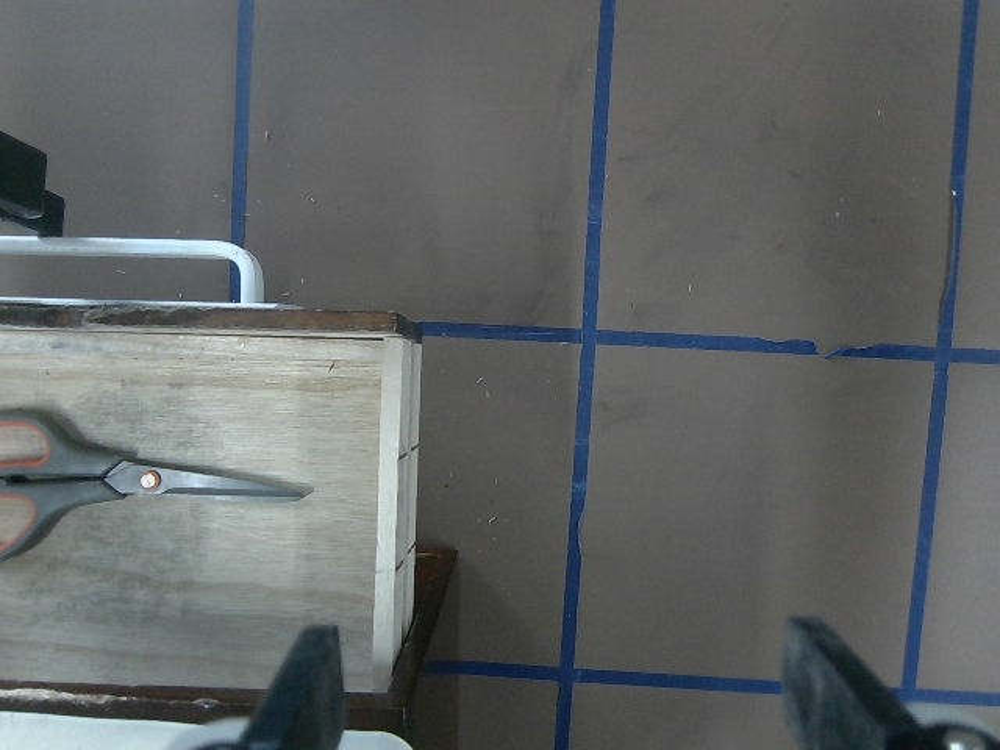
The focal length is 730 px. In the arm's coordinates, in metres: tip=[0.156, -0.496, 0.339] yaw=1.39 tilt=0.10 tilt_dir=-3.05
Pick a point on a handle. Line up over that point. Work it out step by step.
Handle: at (88, 250)
Where the gripper would land: (539, 458)
Error right in the image ≈ -0.227 m
Error up in the image ≈ 0.126 m
Image right, in the arm's axes = (cos(yaw), sin(yaw)) = (cos(1.39), sin(1.39)) = (0.180, 0.984)
Image up, in the arm's axes = (-sin(yaw), cos(yaw)) = (-0.984, 0.180)
Move = error right × image right + error up × image up = -0.227 × (0.180, 0.984) + 0.126 × (-0.984, 0.180) = (-0.165, -0.201) m
New position = tip + move = (0.156, -0.496) + (-0.165, -0.201) = (-0.009, -0.697) m
Length of the move = √((-0.165)² + (-0.201)²) = 0.260 m
Lined up to begin with (within 0.02 m)? 0.260 ≥ 0.02, so no
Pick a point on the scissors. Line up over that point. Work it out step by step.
Scissors: at (53, 472)
Where the gripper would land: (539, 458)
Error right in the image ≈ -0.255 m
Error up in the image ≈ 0.012 m
Image right, in the arm's axes = (cos(yaw), sin(yaw)) = (cos(1.39), sin(1.39)) = (0.180, 0.984)
Image up, in the arm's axes = (-sin(yaw), cos(yaw)) = (-0.984, 0.180)
Move = error right × image right + error up × image up = -0.255 × (0.180, 0.984) + 0.012 × (-0.984, 0.180) = (-0.058, -0.249) m
New position = tip + move = (0.156, -0.496) + (-0.058, -0.249) = (0.098, -0.745) m
Length of the move = √((-0.058)² + (-0.249)²) = 0.256 m
Lined up to begin with (within 0.02 m)? 0.256 ≥ 0.02, so no
